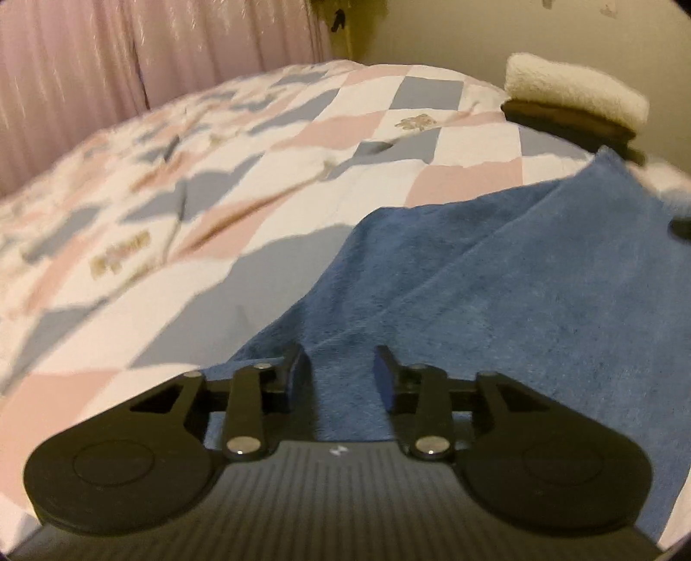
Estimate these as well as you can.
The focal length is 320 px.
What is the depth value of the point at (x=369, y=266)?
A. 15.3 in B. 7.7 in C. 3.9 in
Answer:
B
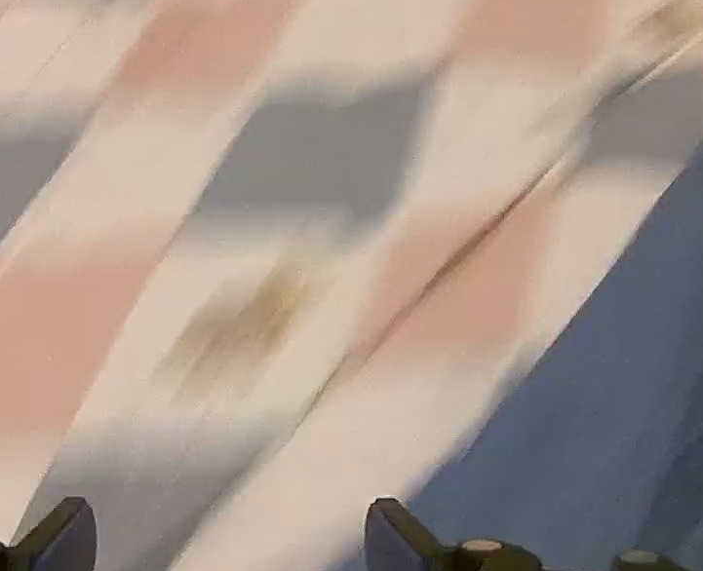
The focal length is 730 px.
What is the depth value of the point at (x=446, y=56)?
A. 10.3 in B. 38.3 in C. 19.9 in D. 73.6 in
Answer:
C
